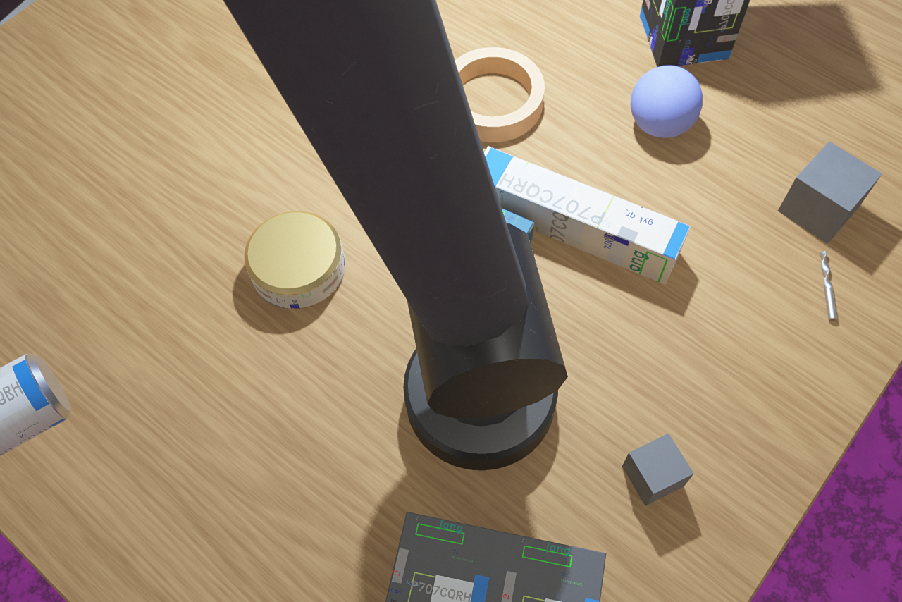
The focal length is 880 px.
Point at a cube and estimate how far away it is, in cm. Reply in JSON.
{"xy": [657, 469], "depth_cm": 66.4}
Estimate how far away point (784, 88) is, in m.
0.877
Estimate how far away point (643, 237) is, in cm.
74.7
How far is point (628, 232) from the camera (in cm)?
75.0
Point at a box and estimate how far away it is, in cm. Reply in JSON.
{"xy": [588, 217], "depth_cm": 75.8}
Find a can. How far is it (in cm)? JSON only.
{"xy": [294, 259], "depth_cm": 75.8}
